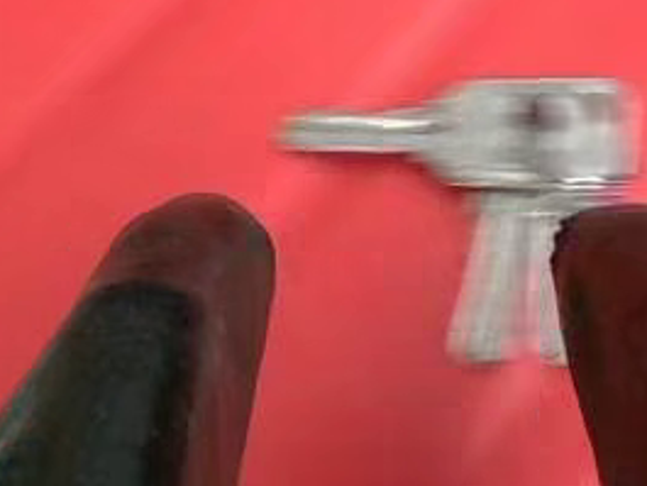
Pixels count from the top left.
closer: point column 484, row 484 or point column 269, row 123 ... point column 484, row 484
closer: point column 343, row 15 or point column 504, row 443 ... point column 504, row 443
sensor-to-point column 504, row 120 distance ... 15.5 cm
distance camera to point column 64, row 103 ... 17.6 cm
